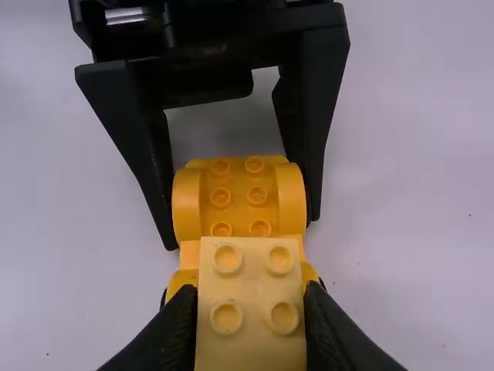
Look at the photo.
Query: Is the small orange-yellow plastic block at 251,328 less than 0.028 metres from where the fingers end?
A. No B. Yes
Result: B. Yes
